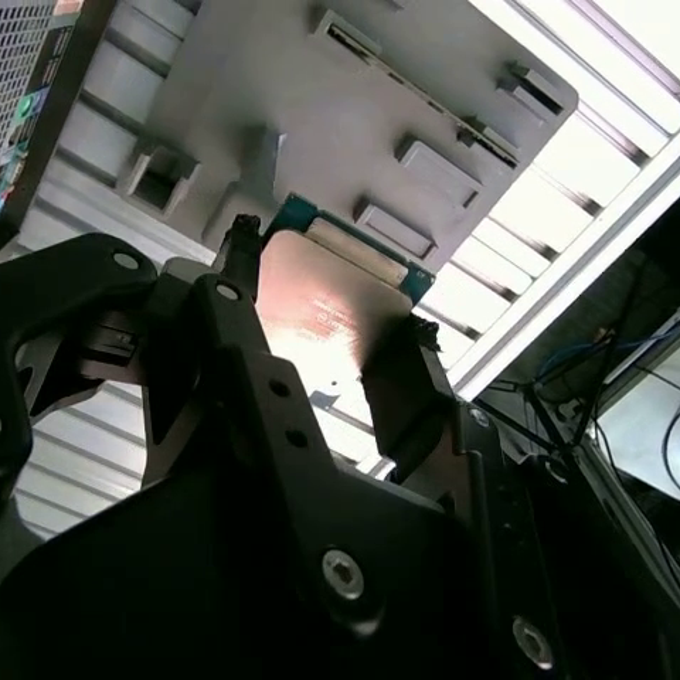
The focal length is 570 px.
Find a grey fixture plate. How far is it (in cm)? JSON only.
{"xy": [258, 63], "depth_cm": 32.7}
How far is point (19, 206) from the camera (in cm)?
36.0
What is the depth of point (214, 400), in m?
0.086
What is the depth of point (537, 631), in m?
0.068
